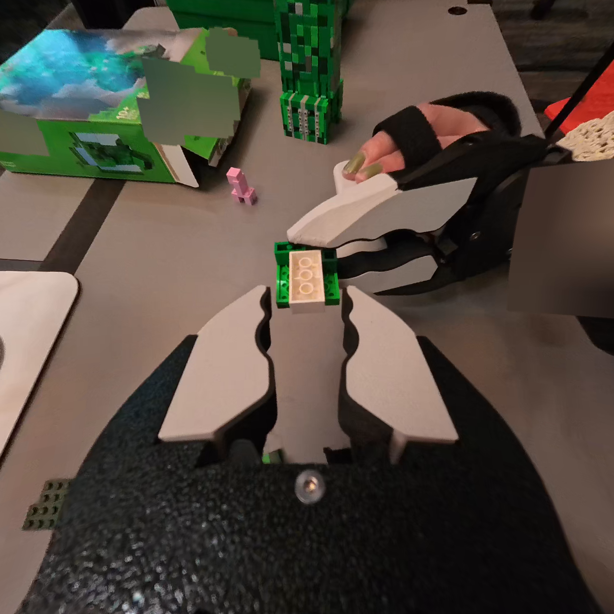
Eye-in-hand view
Estimate the distance between the camera and the white brick at pixel (306, 277).
A: 13 cm
B: 49 cm
C: 20 cm
D: 31 cm
A
Estimate the distance between the camera and the small green brick assembly at pixel (282, 282).
A: 14 cm
B: 7 cm
C: 4 cm
A
Estimate the distance between the camera and the grey table at pixel (166, 249).
A: 42 cm
B: 30 cm
C: 60 cm
D: 84 cm
B
Estimate the distance between the camera and the spot at pixel (272, 213).
A: 14 cm
B: 48 cm
C: 32 cm
D: 21 cm
C
Estimate the distance between the camera and the pink brick pig at pixel (240, 186).
A: 30 cm
B: 14 cm
C: 67 cm
A
Estimate the distance between the camera and the olive plate at pixel (46, 505).
A: 20 cm
B: 13 cm
A
what is distance of the spot at pixel (113, 60) to the camera
A: 16 cm
B: 70 cm
C: 34 cm
C
How far back from the lens is the spot at pixel (55, 215)?
A: 71 cm
B: 49 cm
C: 23 cm
D: 33 cm
D
